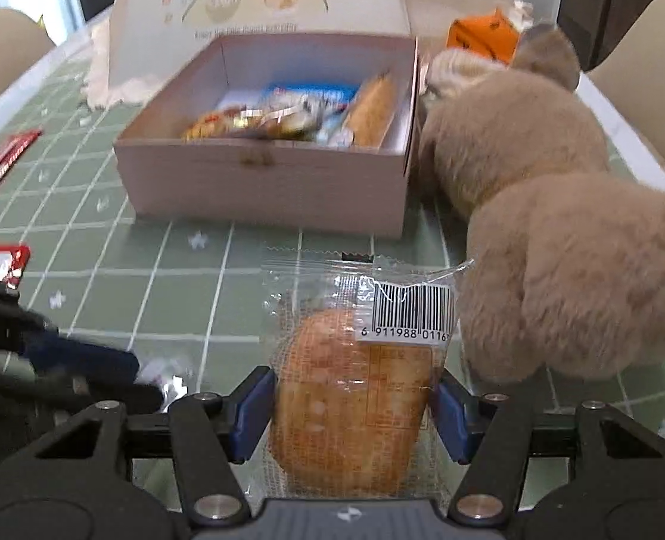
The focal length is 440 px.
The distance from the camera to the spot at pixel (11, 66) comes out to 842 millimetres.
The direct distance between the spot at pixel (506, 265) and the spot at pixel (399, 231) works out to 98 millimetres.
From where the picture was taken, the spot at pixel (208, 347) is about 239 millimetres away.
